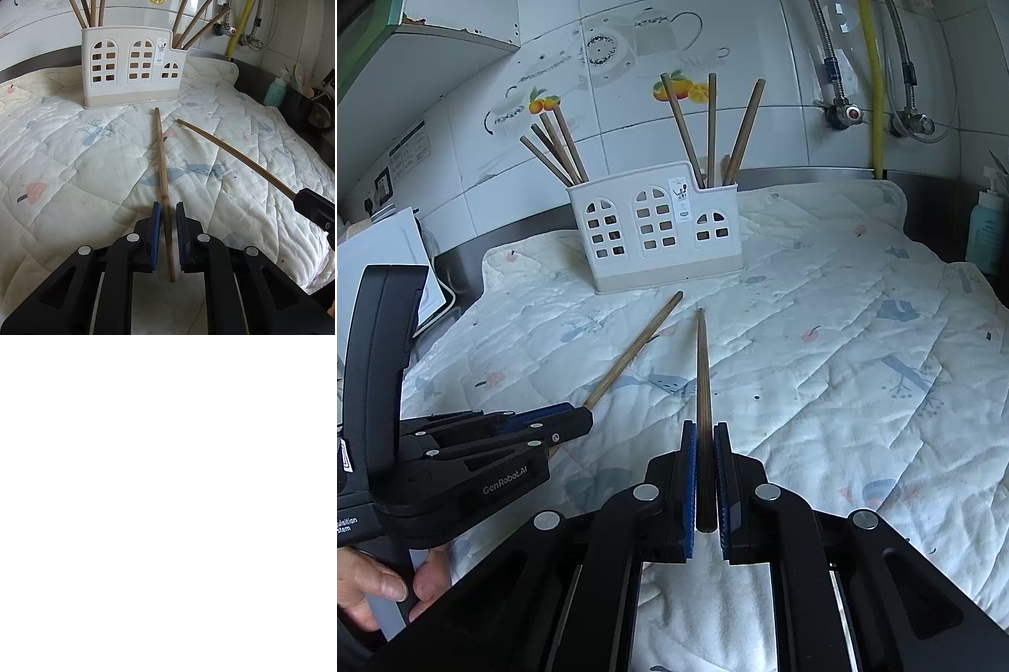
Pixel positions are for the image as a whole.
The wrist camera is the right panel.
Operator: How far is the quilted mat near x=883, y=393 from the white holder near x=657, y=227, in centimetres? Roughly is fine. Just the number.
Robot: 28
Operator: the depth at the white holder near x=657, y=227, in centimetres? Roughly is fine. Just the number.
Robot: 35
Operator: Quick one: depth of the quilted mat near x=883, y=393, in centimetres? Roughly is fine. Just the number.
Robot: 17
Operator: Could you check if the spot at pixel x=584, y=293 is closer to the camera than 20 centimeters?
Robot: No
Operator: Estimate the camera's range to the spot at pixel x=580, y=91. (in centimetres) Roughly is fine. Just the number.
Robot: 41
Operator: Find the distance between the spot at pixel x=853, y=443 and the camera. (in centimetres) Roughly is fine. Just the number.
Robot: 15
Operator: Checking: how far is the spot at pixel x=835, y=130 from my camera right now, in centimetres? Roughly is fine. Just the number.
Robot: 39
